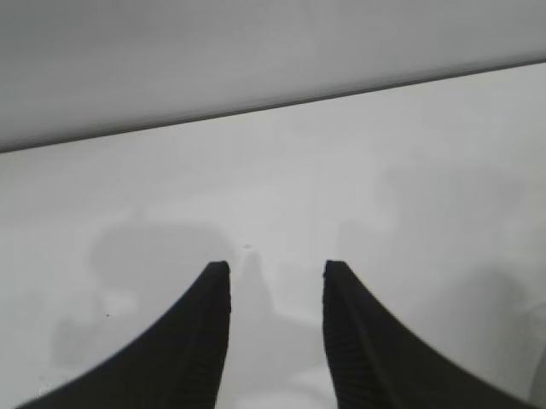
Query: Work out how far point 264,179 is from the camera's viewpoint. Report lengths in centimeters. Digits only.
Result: 29.7
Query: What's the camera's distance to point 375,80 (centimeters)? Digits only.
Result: 32.4
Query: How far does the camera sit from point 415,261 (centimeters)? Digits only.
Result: 29.2
